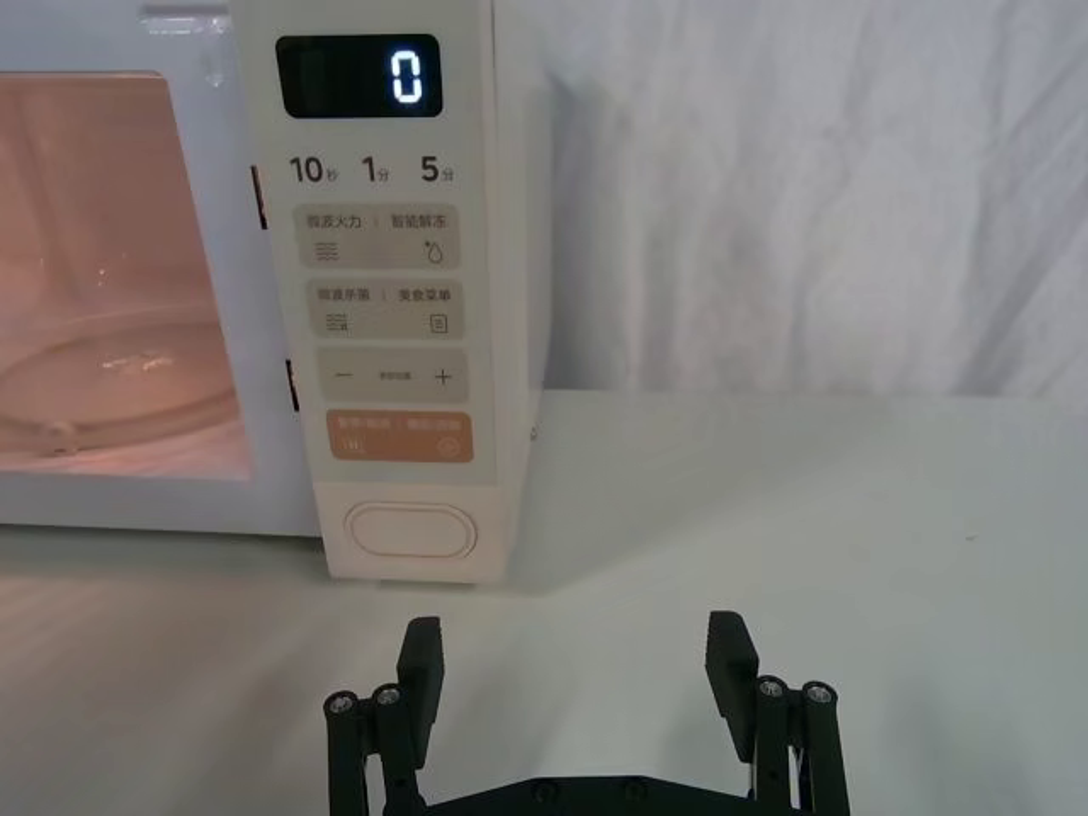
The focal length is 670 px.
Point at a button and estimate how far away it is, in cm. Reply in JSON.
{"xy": [412, 529], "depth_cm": 29.1}
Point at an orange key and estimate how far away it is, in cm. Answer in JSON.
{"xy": [388, 439], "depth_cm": 27.1}
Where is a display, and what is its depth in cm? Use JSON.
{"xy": [359, 77], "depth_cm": 21.3}
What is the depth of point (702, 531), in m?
0.36
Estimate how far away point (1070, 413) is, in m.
0.49
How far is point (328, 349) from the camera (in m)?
0.26
